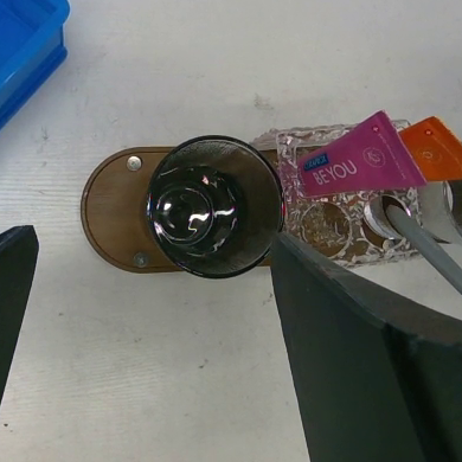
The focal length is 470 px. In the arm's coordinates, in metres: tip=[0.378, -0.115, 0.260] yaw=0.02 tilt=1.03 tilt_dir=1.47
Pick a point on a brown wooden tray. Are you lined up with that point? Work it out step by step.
Brown wooden tray: pixel (108, 218)
Spot straight below the gripper: (109, 247)
Gap right in the image ≈ -0.003 m
Gap up in the image ≈ 0.022 m
Image right, in the arm's axes = (cos(yaw), sin(yaw)) = (cos(0.02), sin(0.02)) = (1.000, 0.020)
Image up, in the arm's axes = (-sin(yaw), cos(yaw)) = (-0.020, 1.000)
Move = gap right × image right + gap up × image up = -0.003 × (1.000, 0.020) + 0.022 × (-0.020, 1.000) = (-0.003, 0.022) m
Target = tip + move = (0.378, -0.115) + (-0.003, 0.022) = (0.375, -0.093) m
Distance to move = √((-0.003)² + 0.022²) = 0.022 m
Lined up (within 0.02 m)? 0.022 ≥ 0.02, so no
